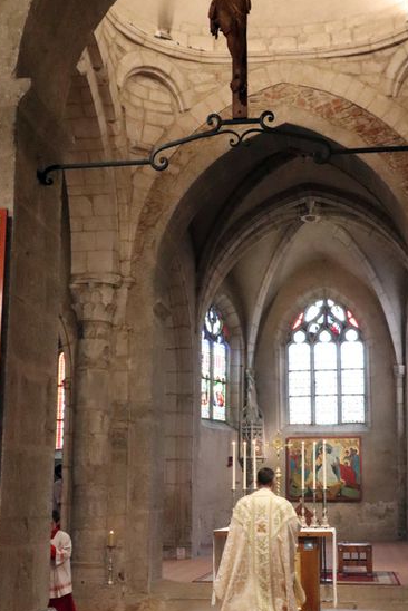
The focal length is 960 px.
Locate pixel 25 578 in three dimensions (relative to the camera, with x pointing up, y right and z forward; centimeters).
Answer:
(-187, -123, 660)

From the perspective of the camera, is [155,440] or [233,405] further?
[233,405]

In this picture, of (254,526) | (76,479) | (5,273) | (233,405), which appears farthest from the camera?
(233,405)

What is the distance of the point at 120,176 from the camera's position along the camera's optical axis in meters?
13.5

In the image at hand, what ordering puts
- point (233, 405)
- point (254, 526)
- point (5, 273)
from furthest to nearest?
point (233, 405)
point (254, 526)
point (5, 273)

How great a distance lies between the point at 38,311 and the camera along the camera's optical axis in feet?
23.3

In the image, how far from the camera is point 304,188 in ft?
60.3

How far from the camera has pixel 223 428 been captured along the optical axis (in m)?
23.4

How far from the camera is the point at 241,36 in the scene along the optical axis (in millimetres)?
6874

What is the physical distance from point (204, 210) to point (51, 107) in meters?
10.1

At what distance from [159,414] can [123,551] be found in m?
2.04

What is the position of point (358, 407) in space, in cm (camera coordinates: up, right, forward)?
(-262, 397, 2480)

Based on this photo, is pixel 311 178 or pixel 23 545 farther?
pixel 311 178

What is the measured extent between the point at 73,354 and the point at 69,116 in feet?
12.1

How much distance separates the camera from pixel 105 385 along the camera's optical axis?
13.1 m

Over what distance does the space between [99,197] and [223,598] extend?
661cm

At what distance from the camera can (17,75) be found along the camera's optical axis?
682cm

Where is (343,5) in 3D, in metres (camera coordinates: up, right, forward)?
(4.54, 2.11, 14.48)

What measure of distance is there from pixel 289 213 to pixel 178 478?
18.5 ft

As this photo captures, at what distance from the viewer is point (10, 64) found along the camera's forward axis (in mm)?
6785

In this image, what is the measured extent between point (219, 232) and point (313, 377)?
869 cm

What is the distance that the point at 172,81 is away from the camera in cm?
1393

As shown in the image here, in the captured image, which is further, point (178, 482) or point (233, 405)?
point (233, 405)
